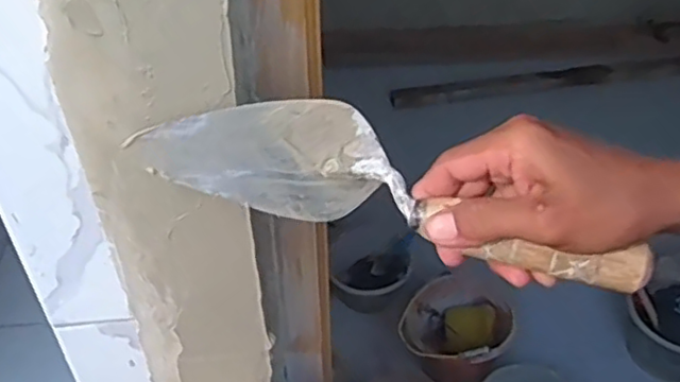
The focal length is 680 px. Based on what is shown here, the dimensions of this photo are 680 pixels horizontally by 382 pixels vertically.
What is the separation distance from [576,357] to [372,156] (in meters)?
1.473

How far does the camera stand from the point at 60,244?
56.3 cm

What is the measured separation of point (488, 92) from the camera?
272.5 cm

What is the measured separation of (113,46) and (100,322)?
0.346m

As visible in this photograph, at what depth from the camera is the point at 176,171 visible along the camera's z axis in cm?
42.7

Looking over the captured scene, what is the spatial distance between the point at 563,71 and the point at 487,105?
0.325 m

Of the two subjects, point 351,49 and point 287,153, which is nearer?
point 287,153

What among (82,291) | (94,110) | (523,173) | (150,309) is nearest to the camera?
(523,173)

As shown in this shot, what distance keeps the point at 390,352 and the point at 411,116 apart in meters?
1.153

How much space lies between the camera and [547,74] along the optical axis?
8.898 ft

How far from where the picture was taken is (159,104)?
41.1cm

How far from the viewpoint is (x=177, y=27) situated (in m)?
0.379

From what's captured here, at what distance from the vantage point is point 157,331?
1.781ft

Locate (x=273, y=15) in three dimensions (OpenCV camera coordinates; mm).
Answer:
(-44, -115, 443)

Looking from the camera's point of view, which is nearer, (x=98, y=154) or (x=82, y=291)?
(x=98, y=154)

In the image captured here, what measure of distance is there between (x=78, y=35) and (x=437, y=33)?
2349mm

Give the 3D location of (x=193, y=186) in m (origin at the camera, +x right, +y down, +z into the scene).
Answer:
(-0.094, -0.003, 0.434)

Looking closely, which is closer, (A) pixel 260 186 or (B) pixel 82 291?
(A) pixel 260 186

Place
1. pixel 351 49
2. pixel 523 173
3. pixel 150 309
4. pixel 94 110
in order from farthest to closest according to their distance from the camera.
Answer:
pixel 351 49, pixel 150 309, pixel 94 110, pixel 523 173

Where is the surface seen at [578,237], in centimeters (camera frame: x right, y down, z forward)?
(12.3, 2.4, 34.8)

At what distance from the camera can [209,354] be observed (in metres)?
0.573

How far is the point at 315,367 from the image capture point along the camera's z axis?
70.5 cm

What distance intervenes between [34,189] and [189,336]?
0.169 m
